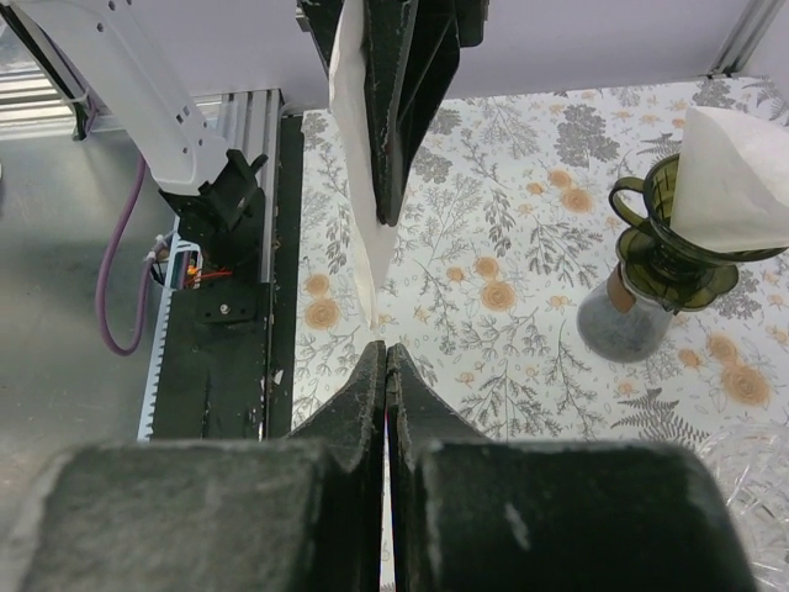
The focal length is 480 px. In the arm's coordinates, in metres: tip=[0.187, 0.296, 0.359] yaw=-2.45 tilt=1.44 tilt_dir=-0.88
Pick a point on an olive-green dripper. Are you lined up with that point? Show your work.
Olive-green dripper: at (670, 270)
Spot straight below the gripper: (395, 515)
Gap right in the picture ≈ 0.235 m
Gap up in the picture ≈ 0.164 m
Picture right, in the arm's axes = (cos(yaw), sin(yaw)) = (cos(-2.45), sin(-2.45)) = (-0.770, -0.638)
Picture up, in the arm's axes = (-sin(yaw), cos(yaw)) = (0.638, -0.770)
Move = gap right × picture right + gap up × picture up = 0.235 × (-0.770, -0.638) + 0.164 × (0.638, -0.770) = (-0.076, -0.276) m
New position = tip + move = (0.187, 0.296) + (-0.076, -0.276) = (0.111, 0.020) m
Distance to move = √((-0.076)² + (-0.276)²) = 0.286 m
Lined up (within 0.02 m)? 0.286 ≥ 0.02, so no
